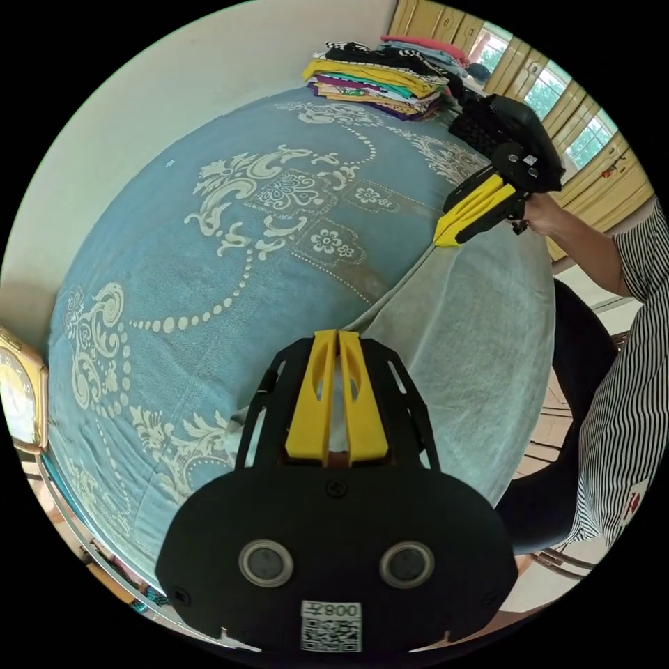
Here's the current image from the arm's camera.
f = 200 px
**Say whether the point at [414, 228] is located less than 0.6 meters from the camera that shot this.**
yes

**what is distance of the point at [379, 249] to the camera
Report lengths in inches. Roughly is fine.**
around 10 inches

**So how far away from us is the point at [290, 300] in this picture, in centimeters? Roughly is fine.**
around 23 centimeters

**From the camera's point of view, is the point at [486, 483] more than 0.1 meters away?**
yes

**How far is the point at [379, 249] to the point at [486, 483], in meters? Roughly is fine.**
around 0.39 meters

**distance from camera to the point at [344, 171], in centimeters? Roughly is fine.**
around 28 centimeters

